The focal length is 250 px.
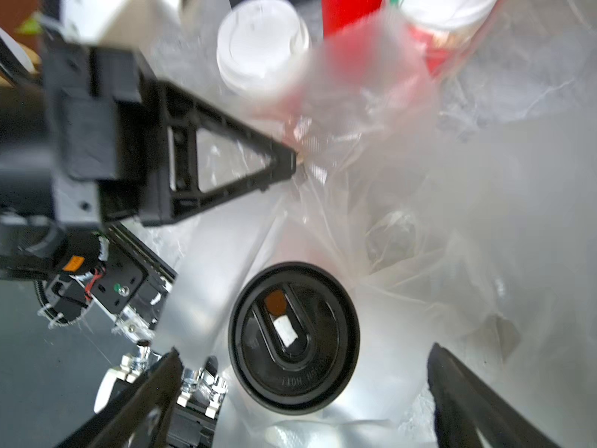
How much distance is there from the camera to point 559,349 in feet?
0.936

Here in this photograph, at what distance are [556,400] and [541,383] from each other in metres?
0.019

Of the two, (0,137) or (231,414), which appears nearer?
(0,137)

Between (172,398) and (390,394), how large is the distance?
11.40 inches

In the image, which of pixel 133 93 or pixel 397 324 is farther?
pixel 397 324

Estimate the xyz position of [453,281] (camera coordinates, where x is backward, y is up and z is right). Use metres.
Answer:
(-0.317, -0.068, 0.196)

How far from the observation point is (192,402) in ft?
1.039

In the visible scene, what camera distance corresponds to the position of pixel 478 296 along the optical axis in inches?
12.18

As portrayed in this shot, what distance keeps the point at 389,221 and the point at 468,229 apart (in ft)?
0.325

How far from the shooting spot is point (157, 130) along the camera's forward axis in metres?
0.118

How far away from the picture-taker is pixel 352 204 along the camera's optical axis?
0.359m

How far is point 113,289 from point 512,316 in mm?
535

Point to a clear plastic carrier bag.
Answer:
(407, 233)

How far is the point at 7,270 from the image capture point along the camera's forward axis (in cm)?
27.0

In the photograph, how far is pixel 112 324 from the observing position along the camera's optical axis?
0.368 metres

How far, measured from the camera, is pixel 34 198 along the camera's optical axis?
0.111 meters

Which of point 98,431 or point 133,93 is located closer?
point 98,431

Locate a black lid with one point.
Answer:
[295, 337]

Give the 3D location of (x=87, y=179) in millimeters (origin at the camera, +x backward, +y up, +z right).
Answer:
(-93, 15, -79)
